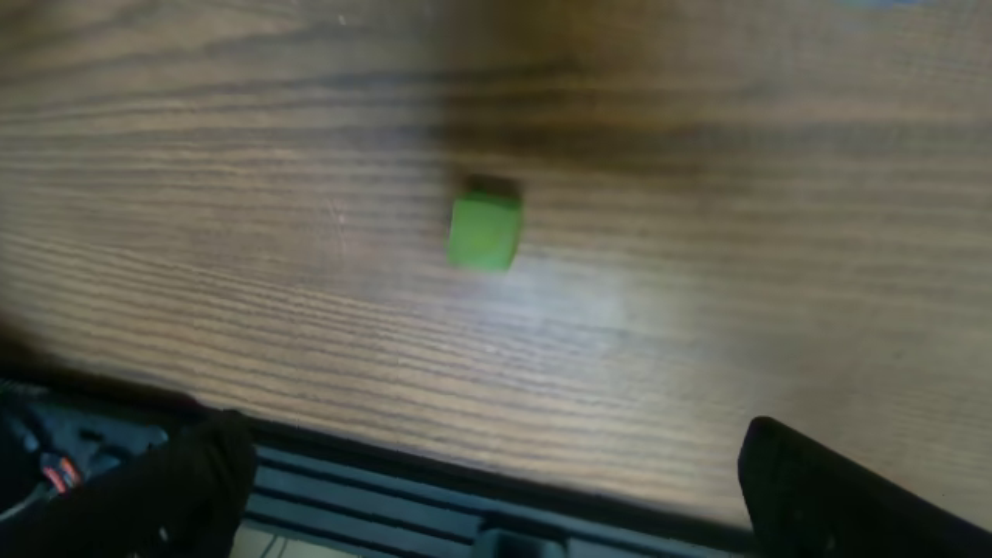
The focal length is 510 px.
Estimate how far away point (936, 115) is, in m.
0.187
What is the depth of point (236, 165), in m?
0.236
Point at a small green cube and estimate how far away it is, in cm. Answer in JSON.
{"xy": [484, 233], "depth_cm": 20.1}
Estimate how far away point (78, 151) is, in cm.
24.6
